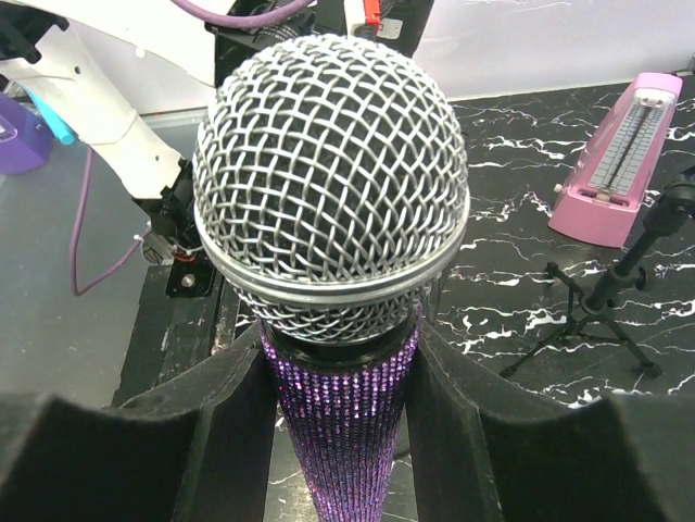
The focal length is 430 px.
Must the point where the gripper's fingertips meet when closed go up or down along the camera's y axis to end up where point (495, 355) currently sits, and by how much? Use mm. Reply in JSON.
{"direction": "down", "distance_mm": 86}

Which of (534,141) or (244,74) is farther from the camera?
(534,141)

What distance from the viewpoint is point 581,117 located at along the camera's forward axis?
653mm

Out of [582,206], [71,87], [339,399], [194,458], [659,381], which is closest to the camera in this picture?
[194,458]

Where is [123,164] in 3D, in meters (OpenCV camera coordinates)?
(-0.258, -0.115, 0.486)

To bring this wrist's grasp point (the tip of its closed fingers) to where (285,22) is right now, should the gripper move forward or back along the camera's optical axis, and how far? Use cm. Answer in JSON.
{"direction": "forward", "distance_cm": 14.9}

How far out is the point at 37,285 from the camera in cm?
67.6

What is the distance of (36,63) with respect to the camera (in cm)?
37.1

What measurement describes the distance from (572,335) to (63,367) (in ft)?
2.188

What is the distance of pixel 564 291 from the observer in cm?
52.4

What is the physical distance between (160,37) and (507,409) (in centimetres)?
34.6

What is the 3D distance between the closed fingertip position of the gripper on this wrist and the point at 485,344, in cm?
40.4

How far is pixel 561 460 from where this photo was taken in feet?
0.152

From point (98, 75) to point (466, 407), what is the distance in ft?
1.619

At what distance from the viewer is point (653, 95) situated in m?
0.401

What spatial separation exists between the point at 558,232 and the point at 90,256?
71.2 cm

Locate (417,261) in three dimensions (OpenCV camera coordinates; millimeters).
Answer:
(12, -1, 76)

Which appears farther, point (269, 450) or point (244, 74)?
point (269, 450)

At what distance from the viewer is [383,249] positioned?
0.236 ft

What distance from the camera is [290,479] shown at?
1.550 feet

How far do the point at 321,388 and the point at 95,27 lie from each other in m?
0.350

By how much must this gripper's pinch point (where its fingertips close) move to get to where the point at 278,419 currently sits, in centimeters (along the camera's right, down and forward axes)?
(-8.1, 16.2, 35.4)

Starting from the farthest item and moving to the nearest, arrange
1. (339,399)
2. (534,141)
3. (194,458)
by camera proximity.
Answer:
1. (534,141)
2. (339,399)
3. (194,458)

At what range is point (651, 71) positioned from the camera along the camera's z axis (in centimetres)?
71.3

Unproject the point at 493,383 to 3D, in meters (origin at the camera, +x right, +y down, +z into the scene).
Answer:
(0.029, 0.024, 0.085)

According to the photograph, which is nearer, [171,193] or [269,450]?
[269,450]

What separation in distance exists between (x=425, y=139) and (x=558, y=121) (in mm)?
695
